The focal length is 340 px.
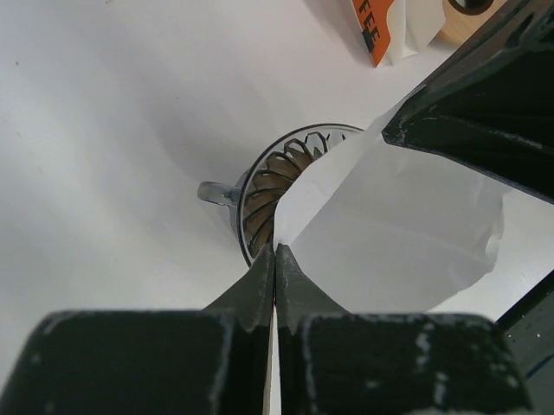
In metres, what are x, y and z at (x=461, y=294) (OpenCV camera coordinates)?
(0.207, 0.096, 0.383)

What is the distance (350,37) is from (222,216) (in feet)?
0.778

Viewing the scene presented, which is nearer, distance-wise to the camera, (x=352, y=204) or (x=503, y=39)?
(x=503, y=39)

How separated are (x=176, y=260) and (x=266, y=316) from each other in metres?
0.281

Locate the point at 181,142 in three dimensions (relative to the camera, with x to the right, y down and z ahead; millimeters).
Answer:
(-99, -68, 338)

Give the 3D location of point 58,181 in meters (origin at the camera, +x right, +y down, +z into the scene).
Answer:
(-0.212, -0.027, 0.321)

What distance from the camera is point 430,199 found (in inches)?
7.00

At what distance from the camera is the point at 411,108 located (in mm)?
136

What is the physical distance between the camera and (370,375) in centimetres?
3.1

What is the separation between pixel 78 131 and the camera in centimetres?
32.4

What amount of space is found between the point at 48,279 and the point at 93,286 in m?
0.041

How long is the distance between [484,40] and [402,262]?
11.4cm

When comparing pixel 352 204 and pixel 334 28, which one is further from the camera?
pixel 334 28

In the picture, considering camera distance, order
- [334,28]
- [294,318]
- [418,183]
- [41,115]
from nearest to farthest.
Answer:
[294,318] < [418,183] < [41,115] < [334,28]

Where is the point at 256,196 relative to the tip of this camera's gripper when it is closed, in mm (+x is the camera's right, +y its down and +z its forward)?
(-12, -26, 55)

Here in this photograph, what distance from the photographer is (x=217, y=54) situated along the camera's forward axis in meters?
0.343

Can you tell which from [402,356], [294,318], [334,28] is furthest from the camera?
[334,28]

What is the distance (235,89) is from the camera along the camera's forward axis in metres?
0.346

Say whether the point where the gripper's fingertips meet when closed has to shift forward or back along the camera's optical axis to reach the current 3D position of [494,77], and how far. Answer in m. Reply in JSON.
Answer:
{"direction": "back", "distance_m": 0.046}

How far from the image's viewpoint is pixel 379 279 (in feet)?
0.606

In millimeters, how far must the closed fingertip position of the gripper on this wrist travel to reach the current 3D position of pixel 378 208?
66

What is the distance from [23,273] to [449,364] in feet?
1.269

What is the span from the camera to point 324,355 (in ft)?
0.104

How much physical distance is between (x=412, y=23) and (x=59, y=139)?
0.383 metres

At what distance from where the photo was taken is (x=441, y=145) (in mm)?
142

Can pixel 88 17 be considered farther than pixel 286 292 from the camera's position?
Yes

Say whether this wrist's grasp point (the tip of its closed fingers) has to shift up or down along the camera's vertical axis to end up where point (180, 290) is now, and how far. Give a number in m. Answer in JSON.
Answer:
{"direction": "down", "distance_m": 0.062}
